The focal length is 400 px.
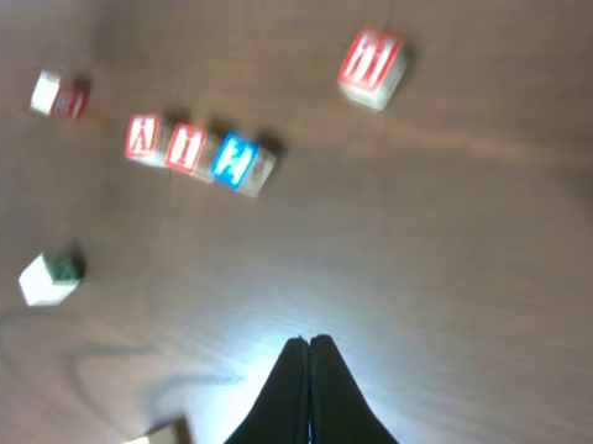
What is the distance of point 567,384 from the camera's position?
0.222 m

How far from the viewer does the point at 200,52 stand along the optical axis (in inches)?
13.84

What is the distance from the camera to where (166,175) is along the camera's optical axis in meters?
0.348

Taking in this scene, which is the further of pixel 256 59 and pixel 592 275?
pixel 256 59

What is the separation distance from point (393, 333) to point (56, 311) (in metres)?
0.311

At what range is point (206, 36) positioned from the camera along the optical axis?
1.151 ft

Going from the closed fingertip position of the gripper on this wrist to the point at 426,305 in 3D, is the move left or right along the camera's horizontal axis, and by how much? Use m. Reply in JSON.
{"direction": "right", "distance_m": 0.082}

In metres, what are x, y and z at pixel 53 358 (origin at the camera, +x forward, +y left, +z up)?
(0.372, 0.224, -0.126)

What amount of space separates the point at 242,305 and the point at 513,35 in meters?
0.265

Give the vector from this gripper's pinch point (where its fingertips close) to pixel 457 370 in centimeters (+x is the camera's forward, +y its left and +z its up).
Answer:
(14.9, -9.8, -5.7)

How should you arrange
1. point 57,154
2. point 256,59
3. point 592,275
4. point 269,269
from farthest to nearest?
1. point 57,154
2. point 256,59
3. point 269,269
4. point 592,275

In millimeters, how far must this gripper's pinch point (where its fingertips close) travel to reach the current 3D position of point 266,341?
208

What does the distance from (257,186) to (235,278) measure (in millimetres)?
72

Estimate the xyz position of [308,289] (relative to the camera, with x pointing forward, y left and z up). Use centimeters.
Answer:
(28.7, -0.9, -4.8)

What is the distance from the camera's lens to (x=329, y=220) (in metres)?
0.288

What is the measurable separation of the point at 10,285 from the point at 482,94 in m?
0.459

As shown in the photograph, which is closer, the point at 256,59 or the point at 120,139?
the point at 256,59

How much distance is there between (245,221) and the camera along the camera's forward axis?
313 mm

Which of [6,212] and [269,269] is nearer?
[269,269]

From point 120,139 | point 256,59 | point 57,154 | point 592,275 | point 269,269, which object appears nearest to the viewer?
point 592,275

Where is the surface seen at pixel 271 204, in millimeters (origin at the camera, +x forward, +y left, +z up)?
(307, 19, 14)

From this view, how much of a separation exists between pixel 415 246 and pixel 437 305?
0.132 ft

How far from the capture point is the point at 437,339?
251 mm

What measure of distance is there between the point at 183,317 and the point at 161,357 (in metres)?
0.038

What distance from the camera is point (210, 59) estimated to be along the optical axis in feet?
1.136

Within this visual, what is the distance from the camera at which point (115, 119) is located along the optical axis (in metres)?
0.379

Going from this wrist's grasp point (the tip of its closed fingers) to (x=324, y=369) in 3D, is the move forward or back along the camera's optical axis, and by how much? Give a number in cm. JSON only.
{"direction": "back", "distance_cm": 1.9}
